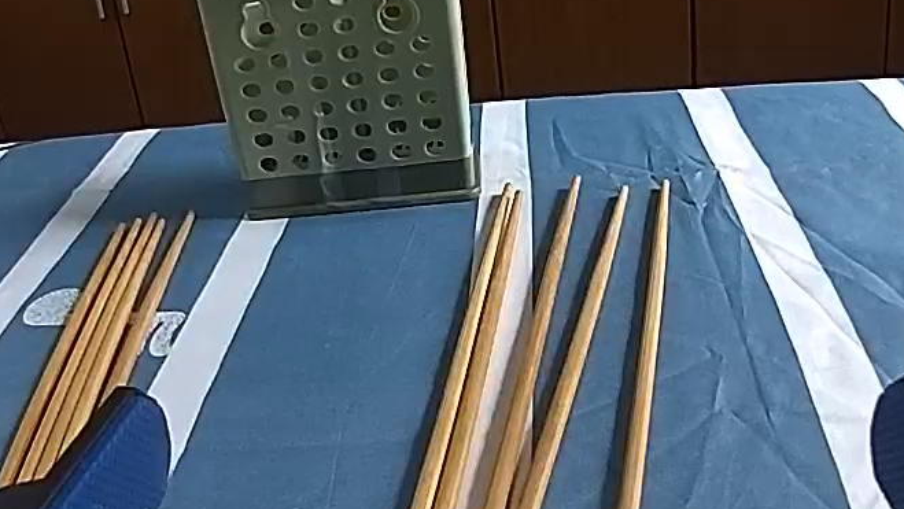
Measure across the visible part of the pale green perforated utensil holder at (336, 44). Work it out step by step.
Physical span ≈ 13.1 cm
Edges: (216, 78), (464, 53)
Span in pixels = √((464 − 216)² + (78 − 53)²) = 249 px
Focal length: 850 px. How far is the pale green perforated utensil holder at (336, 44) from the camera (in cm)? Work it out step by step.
Distance from the camera = focal length × physical span / span in pixels = 850 × 13.1 / 249 = 44.7 cm
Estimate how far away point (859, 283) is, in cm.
35.8
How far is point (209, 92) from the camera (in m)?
1.673
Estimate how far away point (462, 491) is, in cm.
27.3
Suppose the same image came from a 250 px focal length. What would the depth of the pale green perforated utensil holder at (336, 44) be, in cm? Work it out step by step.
Distance from the camera = focal length × physical span / span in pixels = 250 × 13.1 / 249 = 13.2 cm
